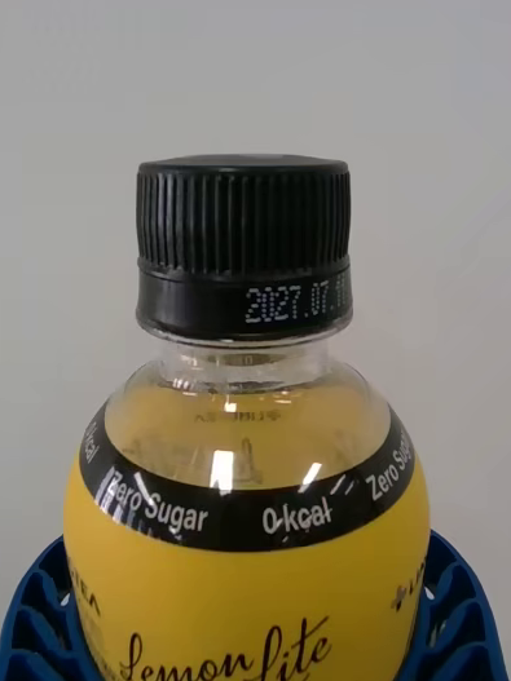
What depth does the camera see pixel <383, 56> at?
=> 15.9 centimetres
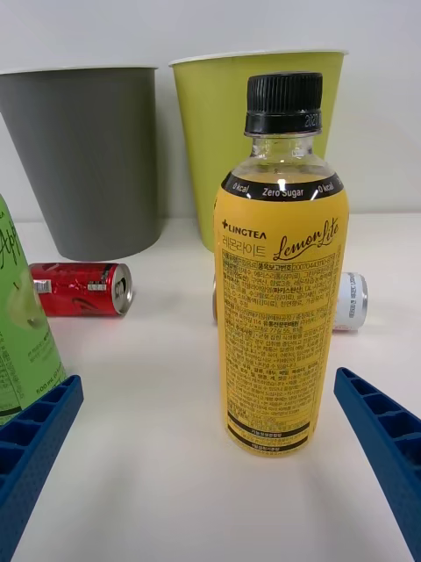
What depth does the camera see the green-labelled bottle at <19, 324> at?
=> 21.2 centimetres
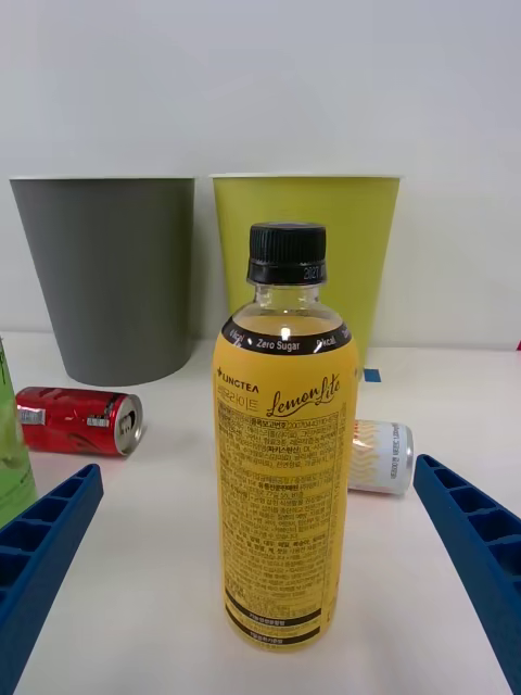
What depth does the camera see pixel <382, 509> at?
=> 31.2 centimetres
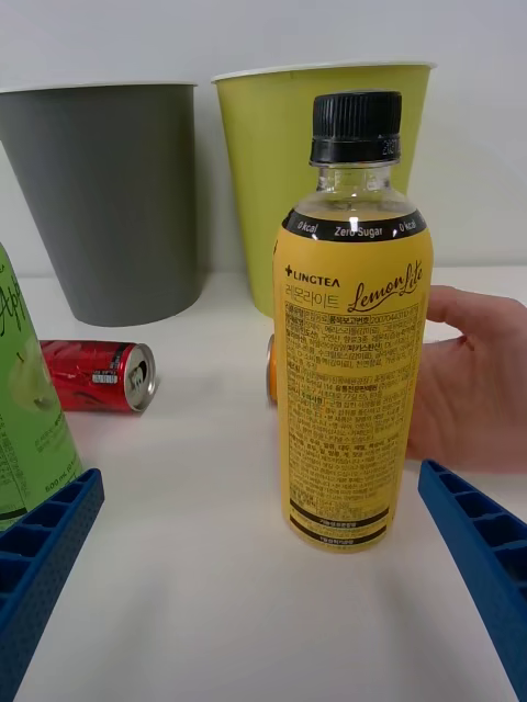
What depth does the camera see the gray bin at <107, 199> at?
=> 39.9 centimetres
